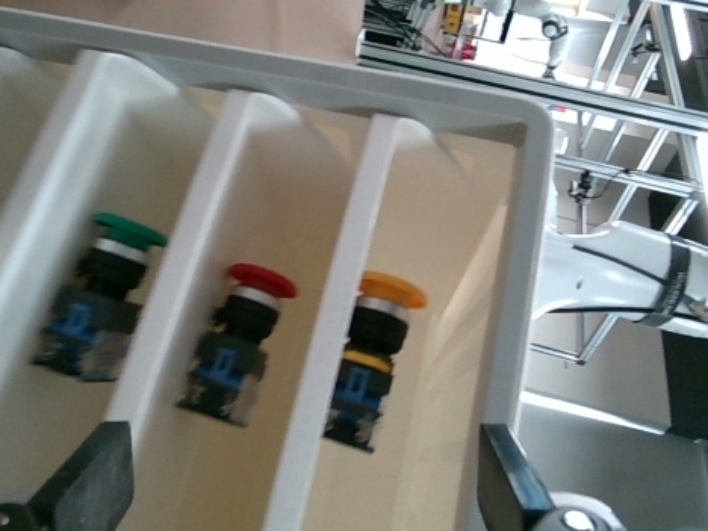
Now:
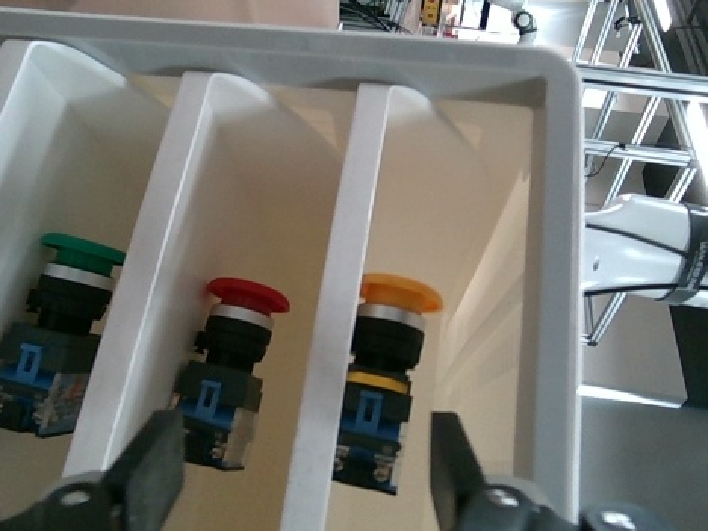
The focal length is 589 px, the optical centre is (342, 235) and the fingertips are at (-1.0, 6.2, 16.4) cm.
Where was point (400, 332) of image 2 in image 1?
[388, 322]
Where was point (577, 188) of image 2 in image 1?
[541, 221]
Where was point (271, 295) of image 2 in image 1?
[282, 282]
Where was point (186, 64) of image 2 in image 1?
[231, 82]
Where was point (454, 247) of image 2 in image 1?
[443, 255]
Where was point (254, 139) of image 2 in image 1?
[282, 149]
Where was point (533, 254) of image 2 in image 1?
[501, 272]
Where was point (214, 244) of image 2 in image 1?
[238, 234]
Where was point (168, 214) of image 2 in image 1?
[205, 208]
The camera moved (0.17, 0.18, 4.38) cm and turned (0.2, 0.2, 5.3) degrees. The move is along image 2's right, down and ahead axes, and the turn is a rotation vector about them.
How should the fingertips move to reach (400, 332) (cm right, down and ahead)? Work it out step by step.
Match in image 1: (388, 322)
Lens distortion: small, but the shift is too small to rely on once the turn is undone
Depth ≈ 22.3 cm
Right of the camera = (x - centre x) × depth / focal length = (400 - 342) × 22.3 / 589 = 2.2 cm
Down from the camera = (y - centre y) × depth / focal length = (332 - 235) × 22.3 / 589 = 3.7 cm
From the fingertips = (right, down, depth) - fingertips = (2.2, 3.7, 22.3) - (-1.0, 6.2, 16.4) = (3.2, -2.5, 5.9) cm
Would closing now pinch that exact spot? no
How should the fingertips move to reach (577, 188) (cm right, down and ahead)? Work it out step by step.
Match in image 1: (541, 221)
Lens distortion: small
With the camera's turn undone = (541, 221) rotated by (-0.2, -0.2, -5.3) degrees = (537, 205)
Shift in x = 537 - 577 = -40 px
Pixels from centre = 537 - 342 = 195 px
Depth = (focal length × move right - pixels from centre × move ahead) / shift = (589 × 0.17 - 195 × 4.38) / (-40) = (100.13 - 854.1) / (-40) = -753.97 / (-40) = 18.8 cm
Right of the camera = (x - centre x) × depth / focal length = (577 - 342) × 18.8 / 589 = 7.5 cm
Down from the camera = (y - centre y) × depth / focal length = (188 - 235) × 18.8 / 589 = -1.5 cm
From the fingertips = (right, down, depth) - fingertips = (7.5, -1.5, 18.8) - (-1.0, 6.2, 16.4) = (8.5, -7.7, 2.4) cm
Would closing now pinch that exact spot? no
